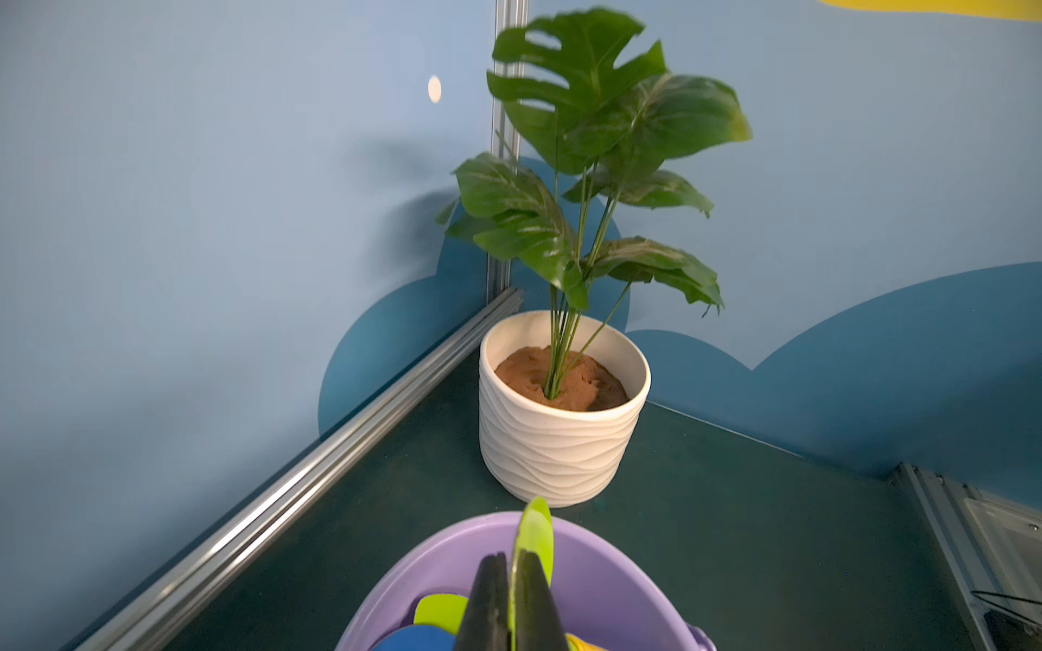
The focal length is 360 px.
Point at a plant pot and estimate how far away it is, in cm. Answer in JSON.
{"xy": [551, 453], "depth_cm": 38.2}
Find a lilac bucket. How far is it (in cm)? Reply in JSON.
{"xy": [613, 608], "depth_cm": 25.2}
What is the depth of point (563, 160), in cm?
35.2
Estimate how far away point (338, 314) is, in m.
0.41
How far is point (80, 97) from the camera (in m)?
0.20
